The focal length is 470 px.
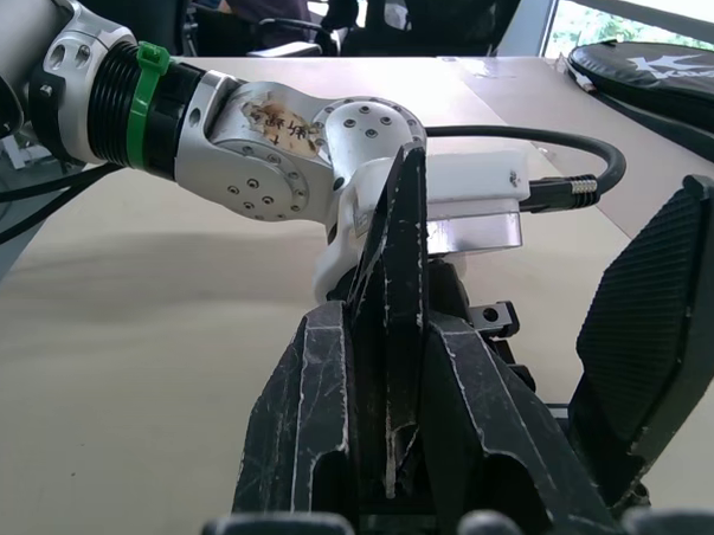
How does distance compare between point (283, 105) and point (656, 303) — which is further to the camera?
point (283, 105)

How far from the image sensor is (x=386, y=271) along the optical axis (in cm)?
7.8

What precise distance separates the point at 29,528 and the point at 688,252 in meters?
0.19

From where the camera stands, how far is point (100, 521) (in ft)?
0.49

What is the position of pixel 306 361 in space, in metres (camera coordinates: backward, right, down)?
(-0.069, -0.007, 0.014)

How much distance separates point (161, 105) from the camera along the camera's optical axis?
211 millimetres

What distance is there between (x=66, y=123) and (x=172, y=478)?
0.534ft

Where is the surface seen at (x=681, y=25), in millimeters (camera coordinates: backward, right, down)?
(-842, 587, -438)

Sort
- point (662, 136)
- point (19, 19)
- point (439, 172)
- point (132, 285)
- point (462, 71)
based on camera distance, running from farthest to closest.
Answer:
point (462, 71) > point (662, 136) > point (132, 285) > point (19, 19) > point (439, 172)

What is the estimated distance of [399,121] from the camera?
8.23 inches

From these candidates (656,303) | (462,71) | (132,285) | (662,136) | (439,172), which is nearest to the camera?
(656,303)

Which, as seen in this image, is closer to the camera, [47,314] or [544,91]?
[47,314]

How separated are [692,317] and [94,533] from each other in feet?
0.56

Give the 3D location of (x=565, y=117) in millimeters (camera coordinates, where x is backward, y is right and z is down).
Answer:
(-501, 225, -161)

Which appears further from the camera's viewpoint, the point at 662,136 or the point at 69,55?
the point at 662,136

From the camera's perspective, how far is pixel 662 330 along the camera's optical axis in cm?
7.9

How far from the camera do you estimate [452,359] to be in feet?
0.23

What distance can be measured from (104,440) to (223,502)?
53 millimetres

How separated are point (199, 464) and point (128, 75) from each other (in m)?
0.17

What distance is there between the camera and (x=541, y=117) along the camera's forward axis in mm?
497

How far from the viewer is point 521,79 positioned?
615 millimetres

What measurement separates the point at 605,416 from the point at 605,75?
1.959 feet

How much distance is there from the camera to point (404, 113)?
21.6 centimetres
